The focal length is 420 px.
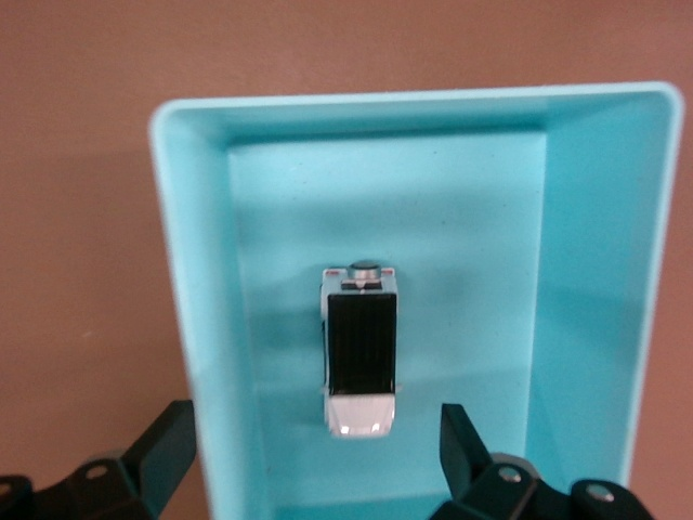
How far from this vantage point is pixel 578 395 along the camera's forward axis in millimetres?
275

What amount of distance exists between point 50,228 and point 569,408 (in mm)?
377

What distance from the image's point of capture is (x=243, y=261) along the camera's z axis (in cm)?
29.8

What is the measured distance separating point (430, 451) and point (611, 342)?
0.571ft

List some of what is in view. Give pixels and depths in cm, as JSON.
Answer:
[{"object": "bin", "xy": [402, 101], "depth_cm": 18.6}, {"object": "jeep", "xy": [362, 352], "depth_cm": 26.5}]

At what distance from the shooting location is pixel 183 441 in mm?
140

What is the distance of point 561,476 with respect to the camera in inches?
11.81

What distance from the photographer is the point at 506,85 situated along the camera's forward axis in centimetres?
28.2

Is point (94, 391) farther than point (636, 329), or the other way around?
point (94, 391)

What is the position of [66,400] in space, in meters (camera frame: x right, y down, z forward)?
(-0.214, 0.105, 0.314)

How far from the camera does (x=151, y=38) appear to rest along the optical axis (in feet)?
0.853

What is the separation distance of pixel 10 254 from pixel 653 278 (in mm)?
395

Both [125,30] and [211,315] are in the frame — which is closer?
[211,315]

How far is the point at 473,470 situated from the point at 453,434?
0.015 metres

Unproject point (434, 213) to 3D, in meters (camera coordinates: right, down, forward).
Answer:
(0.061, -0.034, 0.300)

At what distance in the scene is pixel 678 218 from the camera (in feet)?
1.032

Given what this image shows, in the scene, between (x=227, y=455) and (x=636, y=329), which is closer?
(x=636, y=329)

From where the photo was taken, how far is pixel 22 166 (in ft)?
0.894
